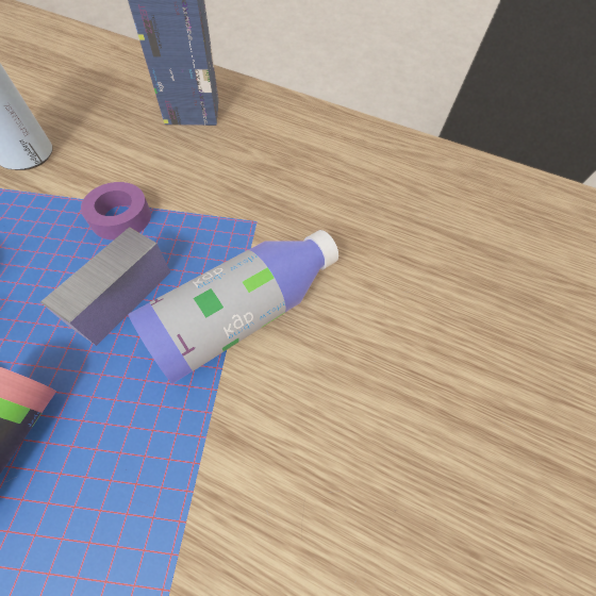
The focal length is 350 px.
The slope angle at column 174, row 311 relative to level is 1°.
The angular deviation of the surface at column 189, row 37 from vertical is 0°.
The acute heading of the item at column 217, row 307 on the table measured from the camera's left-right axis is 37°.
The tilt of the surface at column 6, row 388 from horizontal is 33°.
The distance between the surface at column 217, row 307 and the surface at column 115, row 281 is 3.2 inches.
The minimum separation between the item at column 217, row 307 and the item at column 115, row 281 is 0.9 inches.
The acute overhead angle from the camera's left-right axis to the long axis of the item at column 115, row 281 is 58°.
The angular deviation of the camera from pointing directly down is 30°.
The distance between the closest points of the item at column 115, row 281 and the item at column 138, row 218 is 1.2 inches.
